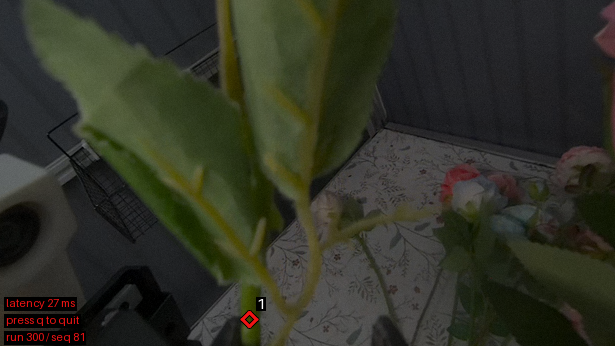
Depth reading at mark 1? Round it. 8 centimeters
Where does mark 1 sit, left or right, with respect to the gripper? left
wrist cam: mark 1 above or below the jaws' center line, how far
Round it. up 2 centimeters
